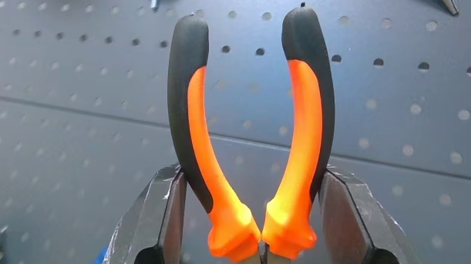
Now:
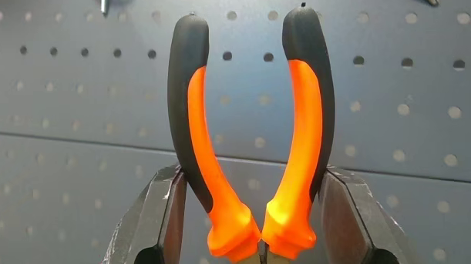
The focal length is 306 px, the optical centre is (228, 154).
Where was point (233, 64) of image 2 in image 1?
[265, 59]
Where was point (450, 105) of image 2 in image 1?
[460, 108]
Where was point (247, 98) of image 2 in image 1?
[274, 90]
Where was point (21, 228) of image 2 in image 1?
[71, 191]
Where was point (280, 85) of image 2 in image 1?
hidden
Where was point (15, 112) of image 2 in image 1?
[73, 91]
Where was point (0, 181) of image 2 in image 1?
[56, 149]
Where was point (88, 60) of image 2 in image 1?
[138, 49]
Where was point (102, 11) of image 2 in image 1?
[153, 6]
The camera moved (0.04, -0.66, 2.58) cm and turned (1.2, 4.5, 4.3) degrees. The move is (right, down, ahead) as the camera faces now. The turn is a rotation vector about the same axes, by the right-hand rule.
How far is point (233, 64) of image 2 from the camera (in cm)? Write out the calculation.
Same point in image 1: (265, 59)
Lens distortion: small
Corrected for the turn = (265, 59) rotated by (-1.2, -4.5, -4.3) degrees = (234, 65)
Disparity in x = 234 − 233 = 1 px, too small to triangulate
Depth by eye ≈ 18.5 cm
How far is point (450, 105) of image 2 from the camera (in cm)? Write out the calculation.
Same point in image 1: (460, 108)
Lens distortion: small
Corrected for the turn = (460, 108) rotated by (-1.2, -4.5, -4.3) degrees = (420, 101)
Disparity in x = 420 − 450 = -30 px
Pixels from centre = 420 − 228 = 192 px
Depth = (focal length × move right − pixels from centre × move ahead) / disparity = (306 × 0.04 − 192 × 2.58) / (-30) = (12.24 − 495.36) / (-30) = -483.12 / (-30) = 16.1 cm
